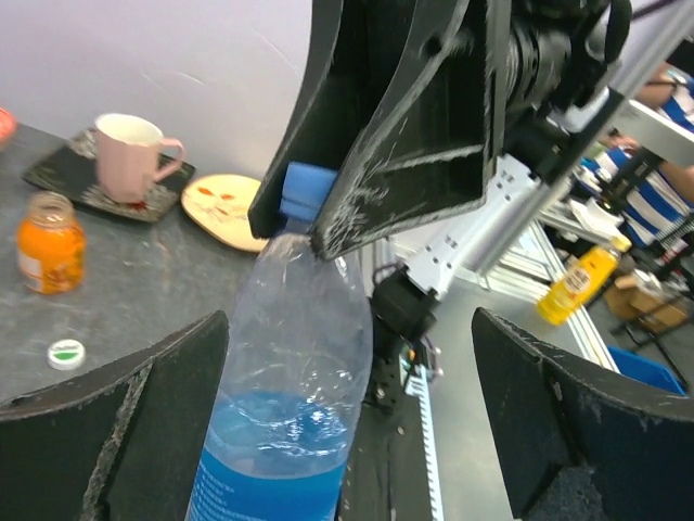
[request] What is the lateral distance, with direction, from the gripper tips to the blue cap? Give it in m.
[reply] left 0.015
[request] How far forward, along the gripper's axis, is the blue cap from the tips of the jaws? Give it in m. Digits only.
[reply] 0.037
